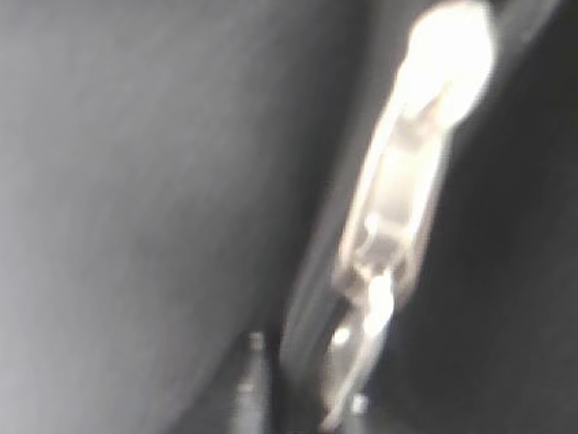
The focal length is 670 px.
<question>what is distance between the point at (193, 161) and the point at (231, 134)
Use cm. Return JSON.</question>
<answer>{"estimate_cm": 0.9}</answer>
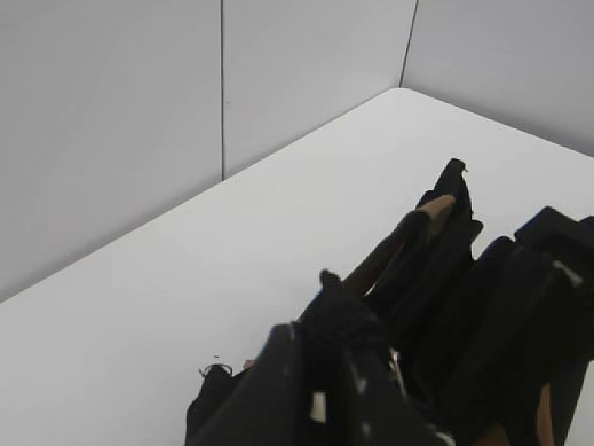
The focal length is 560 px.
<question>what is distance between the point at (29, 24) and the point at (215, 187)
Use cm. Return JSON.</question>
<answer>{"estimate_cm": 24.9}</answer>
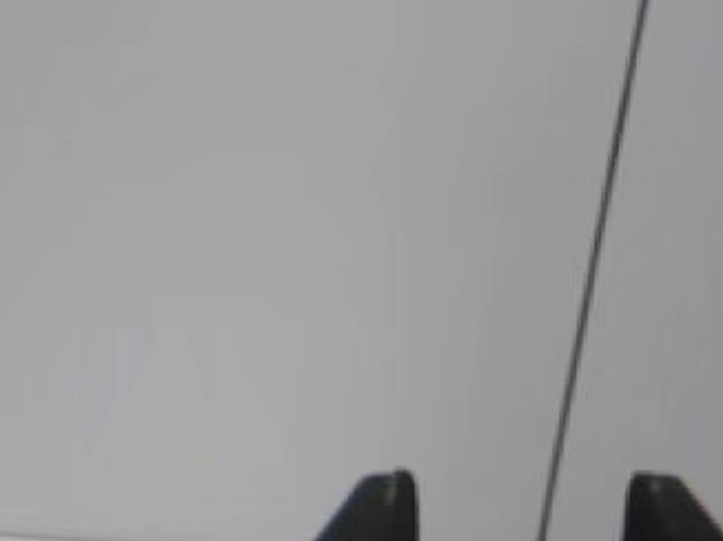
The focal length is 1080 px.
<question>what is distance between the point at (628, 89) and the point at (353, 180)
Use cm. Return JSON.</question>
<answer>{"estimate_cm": 13.5}</answer>
